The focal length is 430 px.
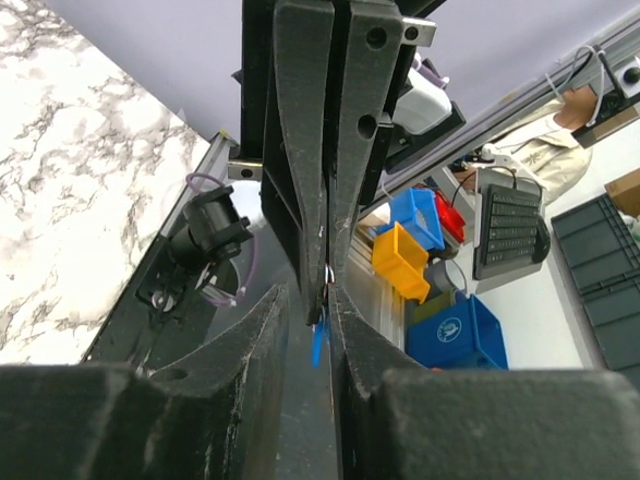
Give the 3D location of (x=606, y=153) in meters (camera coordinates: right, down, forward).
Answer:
(1.821, -0.550, 2.654)

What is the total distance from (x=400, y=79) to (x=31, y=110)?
57.4 centimetres

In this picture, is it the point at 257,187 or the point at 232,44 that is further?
the point at 232,44

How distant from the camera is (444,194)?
83.9cm

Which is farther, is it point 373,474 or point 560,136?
point 560,136

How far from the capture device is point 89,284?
526mm

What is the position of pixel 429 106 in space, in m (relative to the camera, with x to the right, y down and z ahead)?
(0.119, -0.146, 0.462)

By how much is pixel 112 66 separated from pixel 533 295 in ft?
8.192

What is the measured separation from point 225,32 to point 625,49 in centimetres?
61.2

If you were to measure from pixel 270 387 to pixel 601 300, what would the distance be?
252.3 cm

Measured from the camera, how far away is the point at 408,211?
109.8 centimetres

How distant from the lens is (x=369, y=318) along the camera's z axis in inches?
36.74

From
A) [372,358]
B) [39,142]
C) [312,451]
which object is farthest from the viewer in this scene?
[312,451]

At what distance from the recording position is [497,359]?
230.9 cm

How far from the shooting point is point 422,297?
1.070 m

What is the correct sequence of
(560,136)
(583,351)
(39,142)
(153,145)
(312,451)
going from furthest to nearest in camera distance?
(583,351), (560,136), (153,145), (312,451), (39,142)

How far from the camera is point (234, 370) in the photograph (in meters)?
0.076

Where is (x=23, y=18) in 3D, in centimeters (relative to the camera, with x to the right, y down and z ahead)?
(-43.6, -32.6, 62.9)

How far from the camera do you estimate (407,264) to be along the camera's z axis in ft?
3.318

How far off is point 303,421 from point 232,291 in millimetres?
234

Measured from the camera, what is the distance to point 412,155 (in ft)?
1.754

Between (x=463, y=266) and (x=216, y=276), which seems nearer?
(x=216, y=276)

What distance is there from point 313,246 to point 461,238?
1441mm
